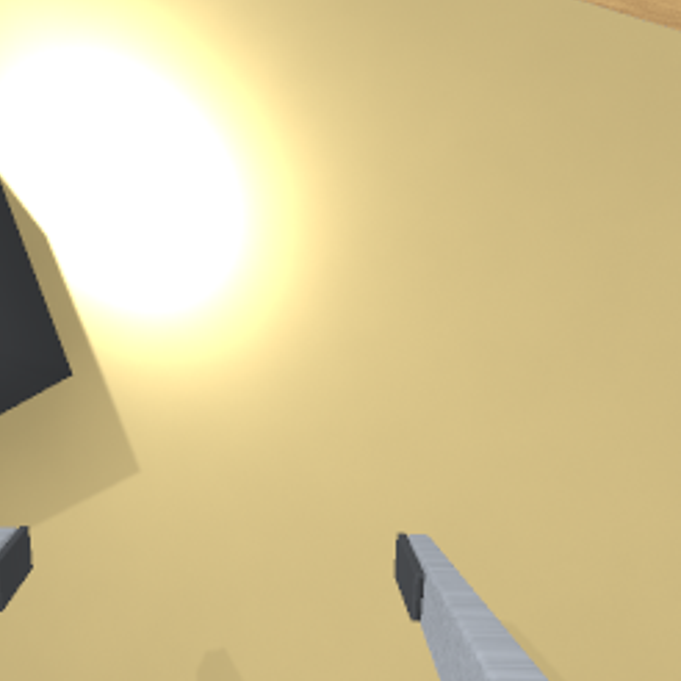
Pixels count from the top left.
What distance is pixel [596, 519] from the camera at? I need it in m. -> I'd estimate 0.140 metres.
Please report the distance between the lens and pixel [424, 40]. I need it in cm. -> The camera is 17.4 centimetres from pixel [424, 40].
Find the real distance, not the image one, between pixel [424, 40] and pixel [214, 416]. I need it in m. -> Somewhere around 0.125 metres.
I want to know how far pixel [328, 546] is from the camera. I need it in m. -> The depth is 0.142 metres.
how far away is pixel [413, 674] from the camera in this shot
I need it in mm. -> Looks like 134 millimetres.
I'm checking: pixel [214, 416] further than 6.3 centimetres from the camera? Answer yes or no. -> Yes
